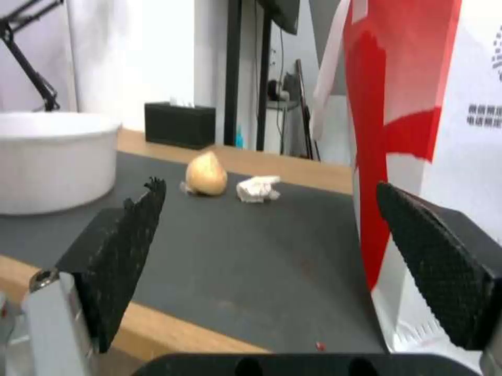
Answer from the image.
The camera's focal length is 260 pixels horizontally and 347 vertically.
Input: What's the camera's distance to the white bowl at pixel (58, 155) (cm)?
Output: Roughly 36.2 centimeters.
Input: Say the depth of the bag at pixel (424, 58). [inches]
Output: 7.2 inches from the camera.
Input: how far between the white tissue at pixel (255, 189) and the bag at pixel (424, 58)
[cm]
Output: About 32.3 centimeters apart.
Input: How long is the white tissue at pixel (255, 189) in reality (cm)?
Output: Somewhere around 6.8 centimeters.
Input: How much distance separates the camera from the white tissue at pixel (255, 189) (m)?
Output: It's about 0.475 meters away.
